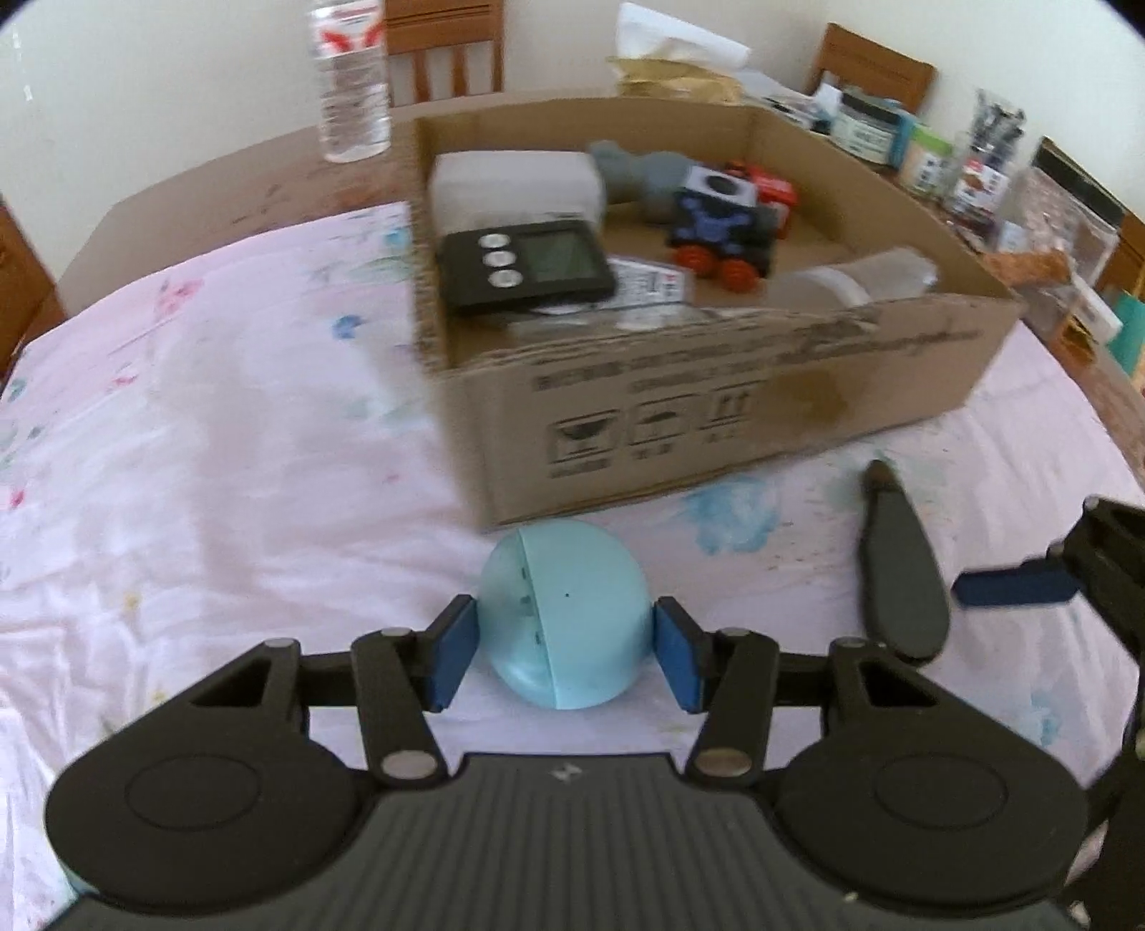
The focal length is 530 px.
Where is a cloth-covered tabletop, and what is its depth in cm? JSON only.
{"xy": [215, 445], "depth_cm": 19.3}
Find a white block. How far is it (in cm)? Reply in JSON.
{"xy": [516, 183], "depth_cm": 22.4}
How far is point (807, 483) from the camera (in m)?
0.196
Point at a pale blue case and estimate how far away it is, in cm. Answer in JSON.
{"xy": [566, 613], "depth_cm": 13.5}
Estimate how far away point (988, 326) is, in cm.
16.3
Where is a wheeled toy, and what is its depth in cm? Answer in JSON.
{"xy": [723, 226], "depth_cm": 20.9}
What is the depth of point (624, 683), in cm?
13.5
